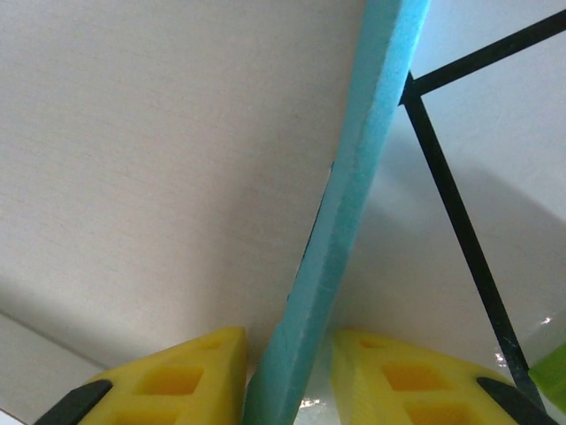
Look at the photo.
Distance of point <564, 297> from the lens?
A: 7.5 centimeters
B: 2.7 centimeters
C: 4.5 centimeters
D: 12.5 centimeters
A: 7.5 centimeters
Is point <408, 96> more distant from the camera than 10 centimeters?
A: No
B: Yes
A: No
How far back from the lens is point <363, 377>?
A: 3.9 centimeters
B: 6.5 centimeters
B: 6.5 centimeters
